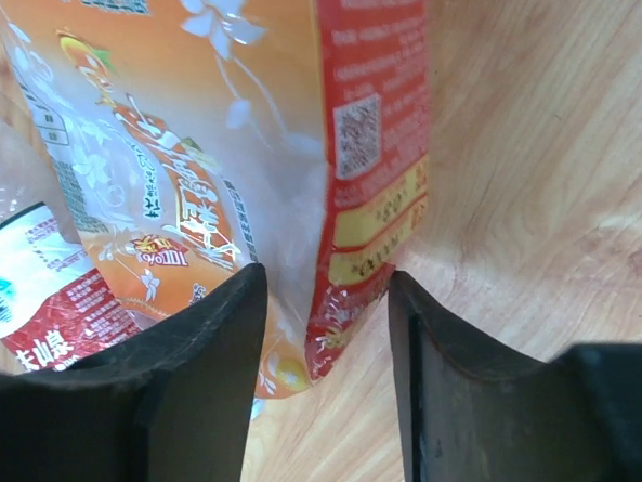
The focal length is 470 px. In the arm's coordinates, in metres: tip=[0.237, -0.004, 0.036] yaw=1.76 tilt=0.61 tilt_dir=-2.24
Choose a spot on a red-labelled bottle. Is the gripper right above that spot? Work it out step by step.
Red-labelled bottle: at (0, 256)
Going straight down, the gripper lands at: (326, 275)
Gap right in the picture ≈ -0.148 m
Gap up in the picture ≈ -0.016 m (measured parallel to the ground, though from here the point appears above the landing spot)
Picture right, in the arm's axes = (cos(yaw), sin(yaw)) = (cos(1.76), sin(1.76)) = (-0.188, 0.982)
Picture up, in the arm's axes = (-sin(yaw), cos(yaw)) = (-0.982, -0.188)
Move = gap right * picture right + gap up * picture up = -0.148 * (-0.188, 0.982) + (-0.016) * (-0.982, -0.188) = (0.044, -0.142) m
Target = tip + move = (0.237, -0.004) + (0.044, -0.142) = (0.281, -0.146) m
Length of the move = sqrt(0.044^2 + (-0.142)^2) = 0.149 m
Lined up (within 0.02 m)? 0.149 >= 0.02, so no
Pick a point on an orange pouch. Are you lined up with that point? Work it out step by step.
Orange pouch: at (194, 125)
Going straight down, the gripper lands at: (326, 275)
Gap right in the picture ≈ -0.020 m
Gap up in the picture ≈ 0.053 m
Picture right, in the arm's axes = (cos(yaw), sin(yaw)) = (cos(1.76), sin(1.76)) = (-0.188, 0.982)
Picture up, in the arm's axes = (-sin(yaw), cos(yaw)) = (-0.982, -0.188)
Move = gap right * picture right + gap up * picture up = -0.020 * (-0.188, 0.982) + 0.053 * (-0.982, -0.188) = (-0.048, -0.030) m
Target = tip + move = (0.237, -0.004) + (-0.048, -0.030) = (0.189, -0.034) m
Length of the move = sqrt((-0.048)^2 + (-0.030)^2) = 0.057 m
Lined up (within 0.02 m)? 0.057 >= 0.02, so no
